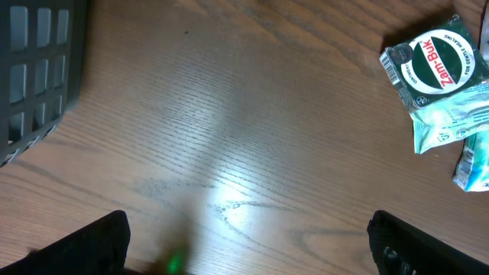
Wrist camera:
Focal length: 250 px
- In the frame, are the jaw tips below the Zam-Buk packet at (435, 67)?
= yes
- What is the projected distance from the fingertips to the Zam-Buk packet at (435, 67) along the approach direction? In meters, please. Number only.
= 0.152
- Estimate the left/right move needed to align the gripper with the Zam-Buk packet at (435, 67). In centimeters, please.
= 16.8 to the right
